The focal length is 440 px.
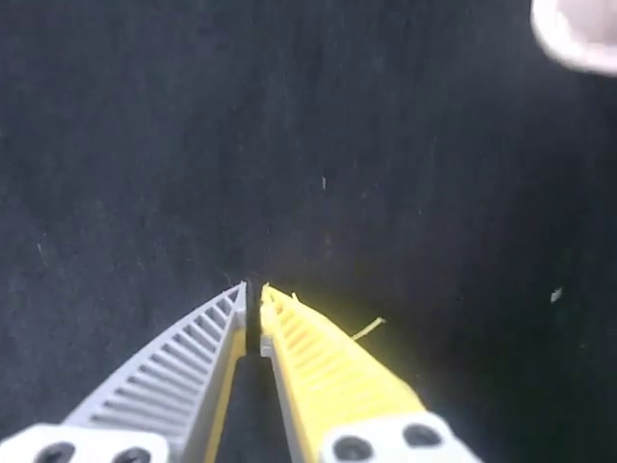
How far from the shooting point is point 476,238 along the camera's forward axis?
0.143m

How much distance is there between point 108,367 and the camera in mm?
137

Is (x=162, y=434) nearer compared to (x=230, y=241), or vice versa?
(x=162, y=434)

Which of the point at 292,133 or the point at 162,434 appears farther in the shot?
the point at 292,133

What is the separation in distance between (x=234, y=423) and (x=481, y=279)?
0.087m

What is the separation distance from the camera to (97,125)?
14.1 centimetres

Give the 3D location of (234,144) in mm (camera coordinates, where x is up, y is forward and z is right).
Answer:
(28, 143, -24)

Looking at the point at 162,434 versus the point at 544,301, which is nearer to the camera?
the point at 162,434

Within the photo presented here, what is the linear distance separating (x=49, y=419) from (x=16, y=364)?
2.0cm

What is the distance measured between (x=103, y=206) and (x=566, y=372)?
0.500 ft

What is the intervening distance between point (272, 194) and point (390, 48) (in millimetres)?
62

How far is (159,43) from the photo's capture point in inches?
5.71

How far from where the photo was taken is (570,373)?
13.9 cm

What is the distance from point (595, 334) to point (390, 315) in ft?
0.208

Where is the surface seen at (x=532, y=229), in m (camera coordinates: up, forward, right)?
(0.001, 0.143, 0.071)

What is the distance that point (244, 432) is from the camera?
130 mm

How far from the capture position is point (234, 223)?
14.1 centimetres

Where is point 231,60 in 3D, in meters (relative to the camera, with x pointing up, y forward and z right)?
(0.057, 0.146, -0.025)

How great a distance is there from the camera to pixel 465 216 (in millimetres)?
144

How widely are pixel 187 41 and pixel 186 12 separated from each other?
1.0 centimetres

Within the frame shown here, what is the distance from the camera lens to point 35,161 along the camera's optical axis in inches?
5.46
